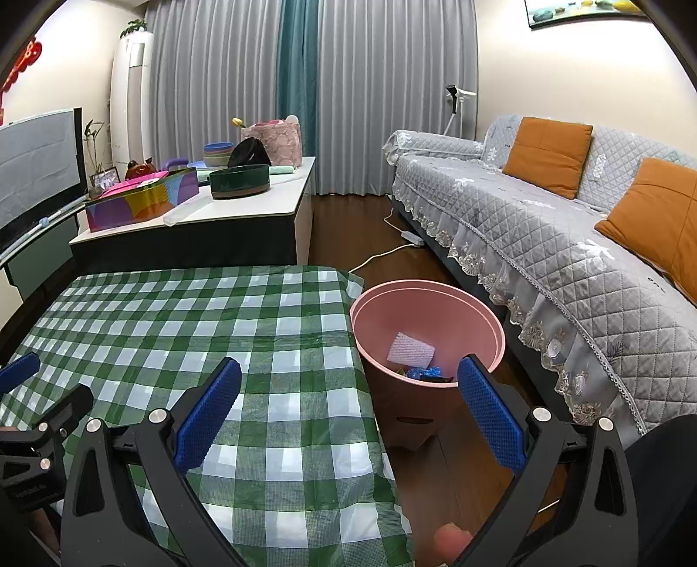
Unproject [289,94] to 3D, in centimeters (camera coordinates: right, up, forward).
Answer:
(-45.8, 150.3, 167.1)

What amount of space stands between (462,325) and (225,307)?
16.36 inches

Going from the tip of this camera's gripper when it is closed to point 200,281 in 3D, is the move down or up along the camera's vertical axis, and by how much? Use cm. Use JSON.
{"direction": "up", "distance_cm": 4.5}

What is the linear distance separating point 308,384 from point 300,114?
2.15 meters

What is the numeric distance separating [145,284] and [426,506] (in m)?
0.69

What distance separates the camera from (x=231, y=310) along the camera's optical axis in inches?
14.07

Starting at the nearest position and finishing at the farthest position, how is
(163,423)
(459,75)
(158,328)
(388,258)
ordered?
(163,423), (158,328), (388,258), (459,75)

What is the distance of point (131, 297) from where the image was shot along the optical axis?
37.3 cm

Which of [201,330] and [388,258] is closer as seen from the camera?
[201,330]

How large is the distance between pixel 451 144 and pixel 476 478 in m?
1.88

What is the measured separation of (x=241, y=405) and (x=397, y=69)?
8.129 feet

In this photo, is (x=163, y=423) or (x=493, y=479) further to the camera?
(x=493, y=479)

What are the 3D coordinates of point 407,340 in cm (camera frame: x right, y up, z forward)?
(12.4, -11.4, 54.2)

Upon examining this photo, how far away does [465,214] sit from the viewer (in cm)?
82.3

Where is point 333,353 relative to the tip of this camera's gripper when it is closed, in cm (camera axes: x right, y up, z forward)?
(-1.8, -3.9, 16.5)

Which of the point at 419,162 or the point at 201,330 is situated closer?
the point at 201,330

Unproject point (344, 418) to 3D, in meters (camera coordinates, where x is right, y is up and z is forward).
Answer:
(-0.004, -0.121, 0.224)

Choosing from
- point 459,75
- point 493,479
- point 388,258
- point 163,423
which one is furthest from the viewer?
point 459,75

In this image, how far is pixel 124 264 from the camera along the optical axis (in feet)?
1.40

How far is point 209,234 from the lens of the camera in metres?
0.42

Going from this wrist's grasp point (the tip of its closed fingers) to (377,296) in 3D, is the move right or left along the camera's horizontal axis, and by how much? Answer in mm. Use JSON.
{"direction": "right", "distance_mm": 50}

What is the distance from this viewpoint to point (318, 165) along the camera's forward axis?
2.12m

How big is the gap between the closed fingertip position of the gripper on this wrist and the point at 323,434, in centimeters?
12.6

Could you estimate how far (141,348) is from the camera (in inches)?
10.90

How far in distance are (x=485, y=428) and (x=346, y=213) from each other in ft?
6.01

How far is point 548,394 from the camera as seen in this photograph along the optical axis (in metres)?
0.45

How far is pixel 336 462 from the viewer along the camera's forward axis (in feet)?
0.61
